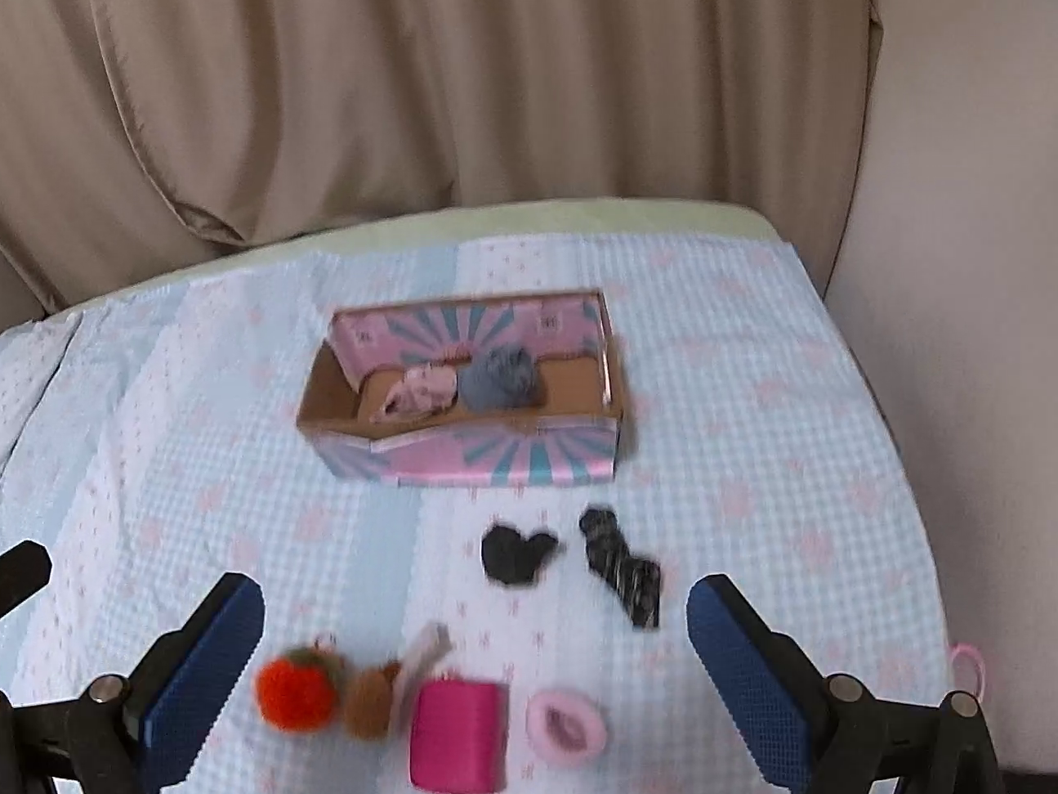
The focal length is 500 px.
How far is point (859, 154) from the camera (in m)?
0.592
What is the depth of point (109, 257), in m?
0.953
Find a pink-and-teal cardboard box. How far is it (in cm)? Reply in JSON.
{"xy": [560, 441], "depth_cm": 45.3}
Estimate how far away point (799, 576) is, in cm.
38.4
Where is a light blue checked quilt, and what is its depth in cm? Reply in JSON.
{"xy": [128, 434], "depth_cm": 65.9}
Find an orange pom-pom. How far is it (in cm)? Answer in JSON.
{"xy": [296, 696], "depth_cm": 36.2}
